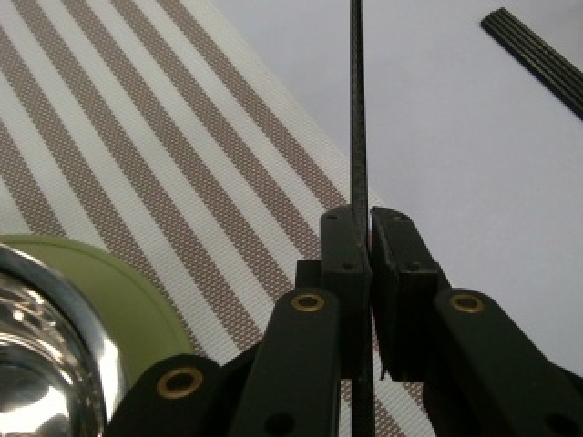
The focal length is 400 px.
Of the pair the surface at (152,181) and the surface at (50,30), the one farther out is the surface at (50,30).
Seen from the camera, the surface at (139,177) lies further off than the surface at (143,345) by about 3.5 centimetres.
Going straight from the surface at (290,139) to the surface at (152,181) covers 7.1 centimetres.
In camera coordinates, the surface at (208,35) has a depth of 23.3 centimetres.
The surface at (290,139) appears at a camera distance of 20.6 centimetres.
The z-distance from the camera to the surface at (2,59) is 22.2 centimetres.
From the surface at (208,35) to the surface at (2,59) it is 10.7 centimetres.
